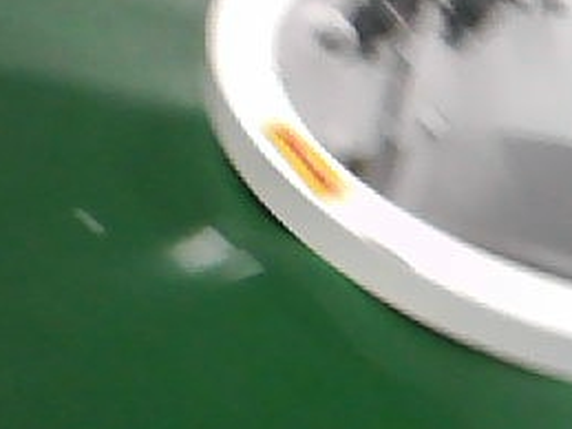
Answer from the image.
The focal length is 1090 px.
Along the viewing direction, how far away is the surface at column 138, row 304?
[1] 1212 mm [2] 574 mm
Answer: [2] 574 mm
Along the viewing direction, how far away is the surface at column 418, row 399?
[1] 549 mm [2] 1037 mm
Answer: [1] 549 mm
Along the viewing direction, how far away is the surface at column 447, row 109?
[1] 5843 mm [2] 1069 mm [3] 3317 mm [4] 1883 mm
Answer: [2] 1069 mm
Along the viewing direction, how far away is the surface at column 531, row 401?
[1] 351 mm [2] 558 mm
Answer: [2] 558 mm
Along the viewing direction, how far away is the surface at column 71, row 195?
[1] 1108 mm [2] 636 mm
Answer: [2] 636 mm
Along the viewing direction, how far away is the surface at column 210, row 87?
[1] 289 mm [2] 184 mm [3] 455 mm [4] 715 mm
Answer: [4] 715 mm
